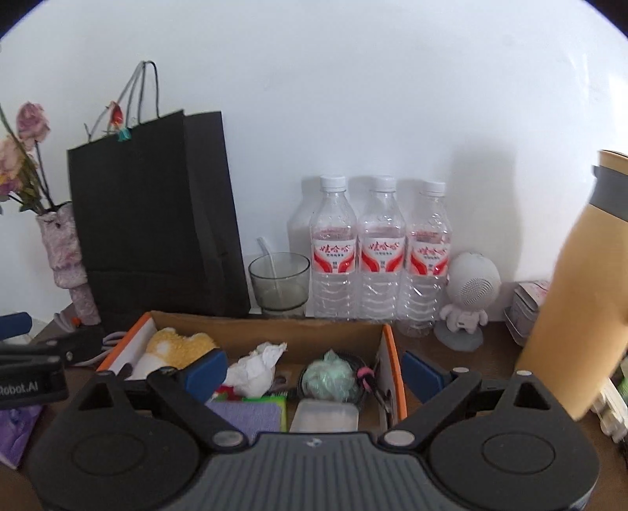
[request] Tell me how wide the white tissue seen at (251,375) is.
A) 5 centimetres
B) 2 centimetres
[reply] A
